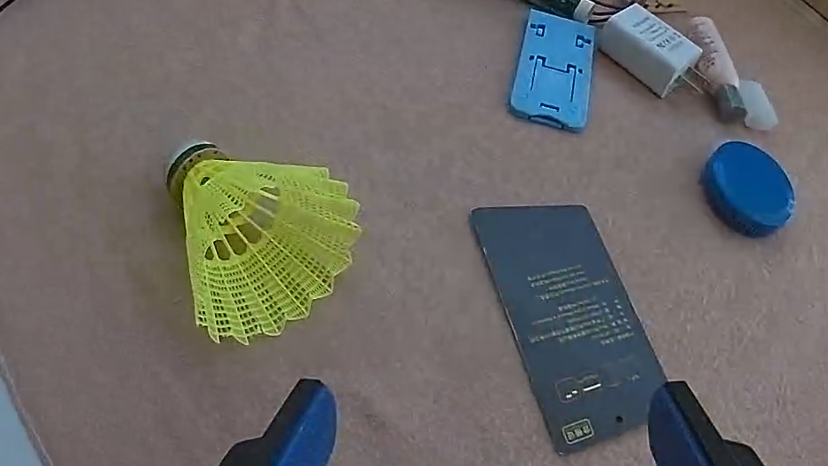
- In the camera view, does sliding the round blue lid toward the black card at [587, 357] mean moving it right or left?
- Left
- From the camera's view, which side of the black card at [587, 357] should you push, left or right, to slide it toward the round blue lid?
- Left
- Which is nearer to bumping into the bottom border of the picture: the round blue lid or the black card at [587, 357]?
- The black card
